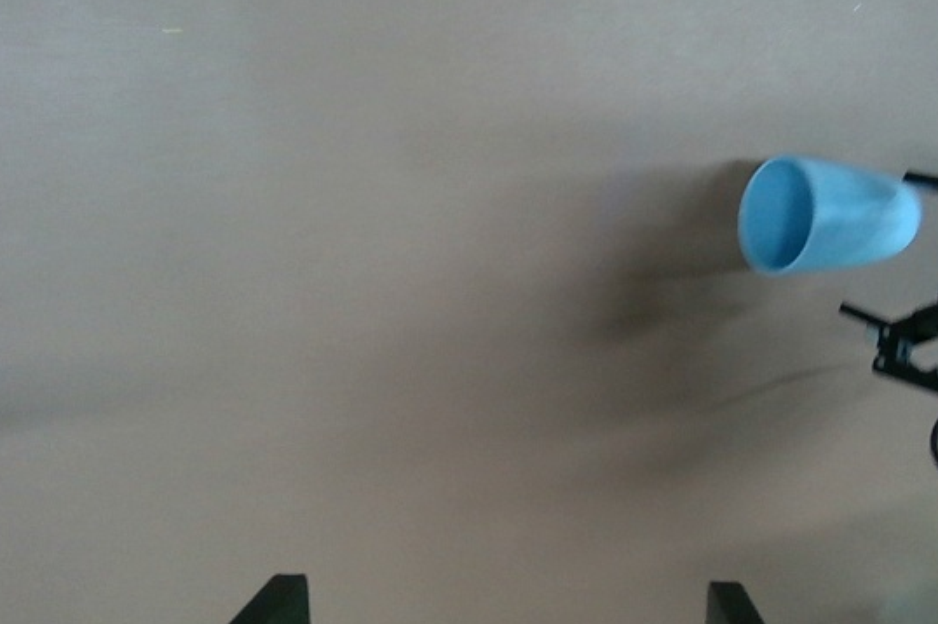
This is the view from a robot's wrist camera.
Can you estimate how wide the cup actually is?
It measures about 3in.
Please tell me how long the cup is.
Approximately 5in.
